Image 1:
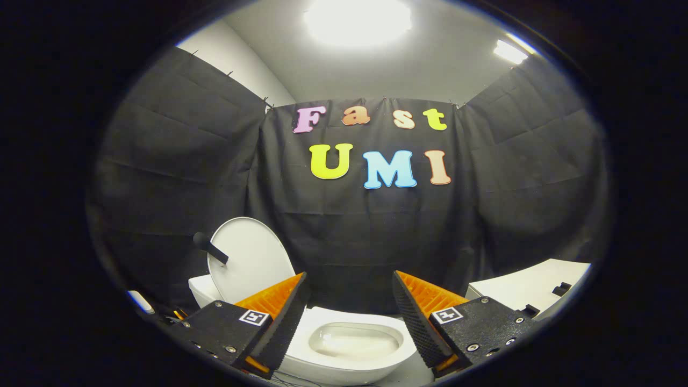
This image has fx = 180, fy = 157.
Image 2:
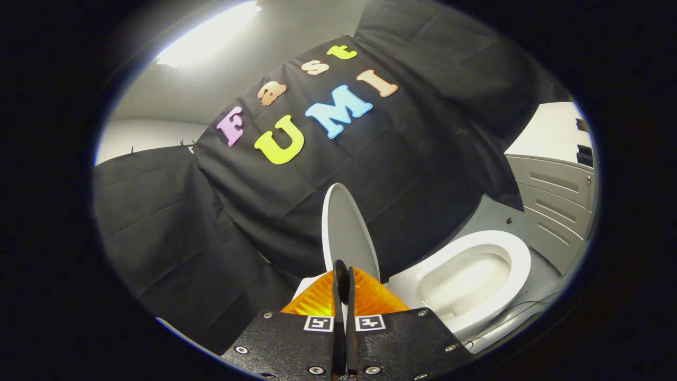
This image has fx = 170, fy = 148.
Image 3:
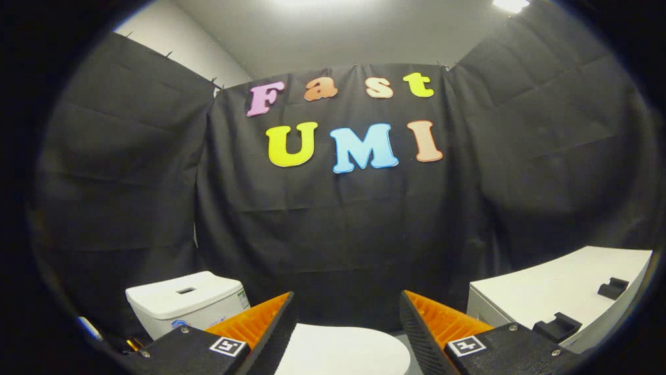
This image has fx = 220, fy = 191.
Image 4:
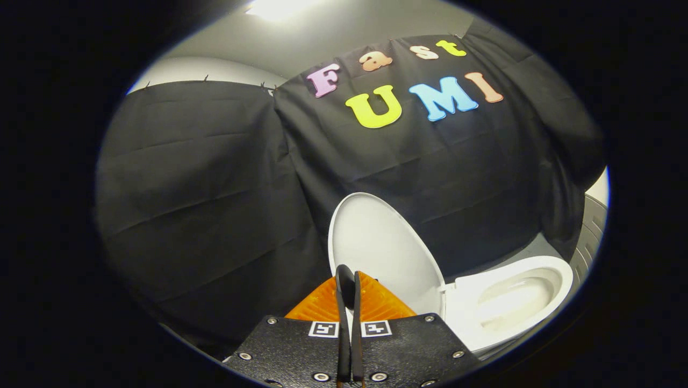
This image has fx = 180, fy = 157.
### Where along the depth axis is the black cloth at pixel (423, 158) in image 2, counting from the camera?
97.9 centimetres

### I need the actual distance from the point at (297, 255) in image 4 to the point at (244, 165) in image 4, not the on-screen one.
64.3 centimetres

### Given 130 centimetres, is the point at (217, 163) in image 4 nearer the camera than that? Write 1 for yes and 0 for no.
1

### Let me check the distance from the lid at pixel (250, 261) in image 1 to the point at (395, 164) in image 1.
107.1 centimetres

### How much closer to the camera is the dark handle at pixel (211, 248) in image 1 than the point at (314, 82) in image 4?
65.6 centimetres

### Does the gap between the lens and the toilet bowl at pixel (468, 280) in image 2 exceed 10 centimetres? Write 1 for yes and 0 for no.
1

